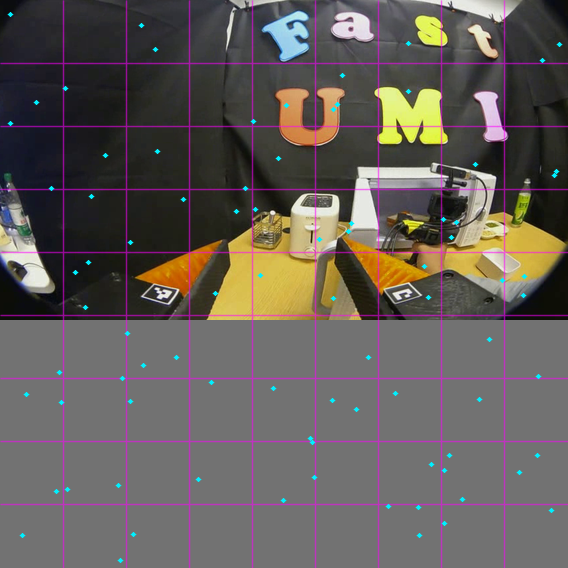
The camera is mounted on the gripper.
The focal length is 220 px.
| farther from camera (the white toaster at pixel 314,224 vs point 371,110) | point 371,110 |
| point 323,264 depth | 21.5 centimetres |
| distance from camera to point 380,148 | 84.2 centimetres |
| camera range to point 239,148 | 97.6 centimetres |
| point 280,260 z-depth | 49.2 centimetres |
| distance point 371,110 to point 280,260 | 75.5 centimetres |
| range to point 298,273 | 43.0 centimetres |
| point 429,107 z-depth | 77.4 centimetres |
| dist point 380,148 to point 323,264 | 75.1 centimetres |
